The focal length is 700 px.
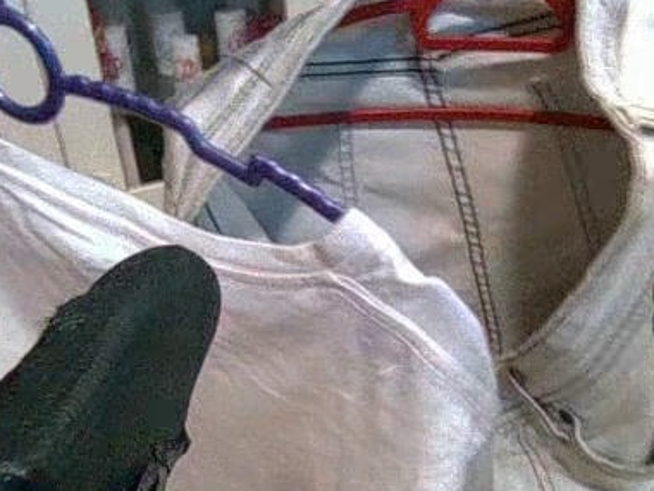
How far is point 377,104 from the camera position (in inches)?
14.16

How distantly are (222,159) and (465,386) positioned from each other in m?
0.116

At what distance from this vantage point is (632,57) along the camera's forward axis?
0.898ft

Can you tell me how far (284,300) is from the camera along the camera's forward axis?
0.815 ft

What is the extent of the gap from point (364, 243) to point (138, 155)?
72.3 cm

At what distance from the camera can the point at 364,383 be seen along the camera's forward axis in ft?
0.838

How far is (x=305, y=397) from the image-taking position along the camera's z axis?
275 millimetres

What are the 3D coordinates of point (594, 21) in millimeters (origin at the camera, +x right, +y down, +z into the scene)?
(104, -87, 265)

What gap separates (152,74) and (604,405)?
0.747 m

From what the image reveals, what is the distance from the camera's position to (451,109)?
0.348 m

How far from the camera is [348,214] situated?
0.223m

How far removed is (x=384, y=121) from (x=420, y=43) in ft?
0.156

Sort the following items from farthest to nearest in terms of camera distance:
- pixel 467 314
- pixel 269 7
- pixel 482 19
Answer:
pixel 269 7 > pixel 482 19 > pixel 467 314

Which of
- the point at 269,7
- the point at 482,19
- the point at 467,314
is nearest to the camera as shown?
the point at 467,314

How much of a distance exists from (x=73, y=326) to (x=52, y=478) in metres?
0.020

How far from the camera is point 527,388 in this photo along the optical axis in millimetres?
311

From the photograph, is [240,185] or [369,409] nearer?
[369,409]

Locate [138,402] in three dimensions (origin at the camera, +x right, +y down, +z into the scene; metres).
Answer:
(-0.021, 0.017, 0.078)

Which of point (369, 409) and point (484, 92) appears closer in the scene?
point (369, 409)

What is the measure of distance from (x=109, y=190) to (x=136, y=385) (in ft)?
0.657

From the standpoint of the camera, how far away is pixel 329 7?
0.308m

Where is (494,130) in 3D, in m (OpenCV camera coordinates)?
(0.084, -0.057, 0.345)

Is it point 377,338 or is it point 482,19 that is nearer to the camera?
point 377,338
